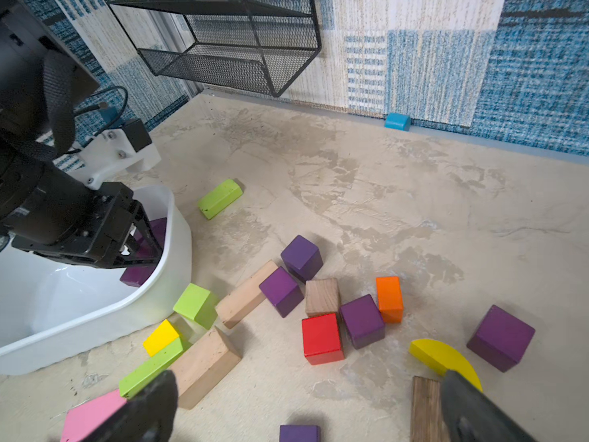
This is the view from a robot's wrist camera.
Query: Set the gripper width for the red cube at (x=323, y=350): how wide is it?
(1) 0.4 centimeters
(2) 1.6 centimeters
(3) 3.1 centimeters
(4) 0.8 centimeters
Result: (3)
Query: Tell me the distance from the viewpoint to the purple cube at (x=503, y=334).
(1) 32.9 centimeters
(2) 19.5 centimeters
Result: (2)
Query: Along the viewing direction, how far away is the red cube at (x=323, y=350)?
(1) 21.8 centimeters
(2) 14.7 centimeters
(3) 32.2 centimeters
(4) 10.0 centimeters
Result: (1)
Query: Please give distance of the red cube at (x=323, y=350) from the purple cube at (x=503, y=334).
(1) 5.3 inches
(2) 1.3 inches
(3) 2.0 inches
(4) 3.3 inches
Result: (1)
